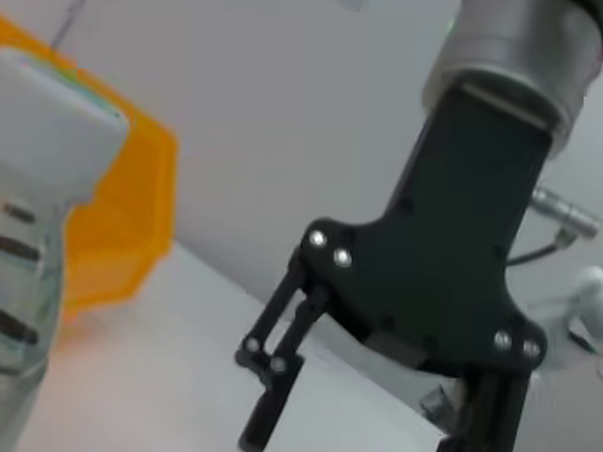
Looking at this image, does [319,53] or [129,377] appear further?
[319,53]

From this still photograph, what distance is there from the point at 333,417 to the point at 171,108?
13.28 inches

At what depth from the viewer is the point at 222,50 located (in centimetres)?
91.8

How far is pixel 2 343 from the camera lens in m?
0.204

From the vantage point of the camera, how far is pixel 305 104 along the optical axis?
0.908 m

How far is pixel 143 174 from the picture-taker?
1.998 feet

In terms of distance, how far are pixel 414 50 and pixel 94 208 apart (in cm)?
37.3

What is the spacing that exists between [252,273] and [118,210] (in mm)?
319

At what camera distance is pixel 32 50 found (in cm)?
62.0

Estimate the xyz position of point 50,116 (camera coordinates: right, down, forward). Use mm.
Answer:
(-42, -18, 179)

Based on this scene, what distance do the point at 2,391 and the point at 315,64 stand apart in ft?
2.357

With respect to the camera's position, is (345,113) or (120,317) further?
(345,113)

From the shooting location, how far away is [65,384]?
533 mm

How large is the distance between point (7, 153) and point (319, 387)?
60.4 centimetres

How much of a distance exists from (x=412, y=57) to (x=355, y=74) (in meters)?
0.049

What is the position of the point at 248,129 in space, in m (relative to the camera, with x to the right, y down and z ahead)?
(-0.045, -0.083, 0.917)

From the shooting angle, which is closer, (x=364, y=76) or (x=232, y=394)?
(x=232, y=394)

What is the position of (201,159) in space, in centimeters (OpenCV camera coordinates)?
(-8.7, -5.8, 92.6)

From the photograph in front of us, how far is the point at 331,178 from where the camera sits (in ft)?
2.974

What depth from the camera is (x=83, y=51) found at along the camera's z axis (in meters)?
0.940

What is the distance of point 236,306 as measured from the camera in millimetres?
823
